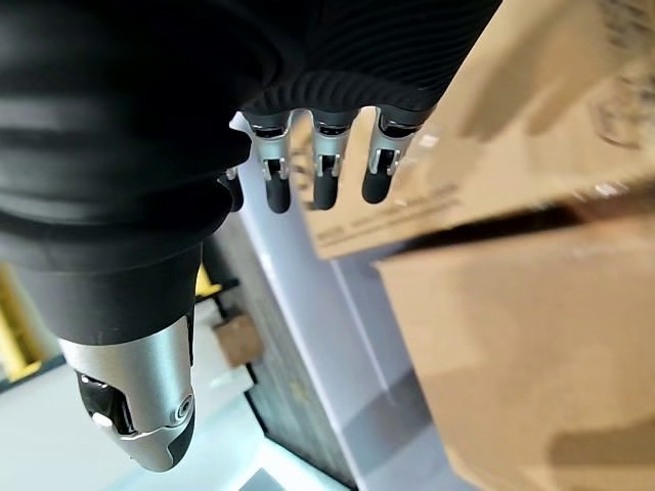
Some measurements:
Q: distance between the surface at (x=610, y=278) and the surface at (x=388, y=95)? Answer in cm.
24.6 centimetres.
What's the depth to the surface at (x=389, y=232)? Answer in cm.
35.8 centimetres.
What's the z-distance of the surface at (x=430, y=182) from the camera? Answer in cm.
29.9 centimetres.
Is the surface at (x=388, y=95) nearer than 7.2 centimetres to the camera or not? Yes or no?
No.
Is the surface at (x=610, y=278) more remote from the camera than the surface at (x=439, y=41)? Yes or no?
Yes.
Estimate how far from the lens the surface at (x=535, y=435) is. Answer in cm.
32.8 centimetres.
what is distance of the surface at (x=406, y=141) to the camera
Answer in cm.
13.5 centimetres.
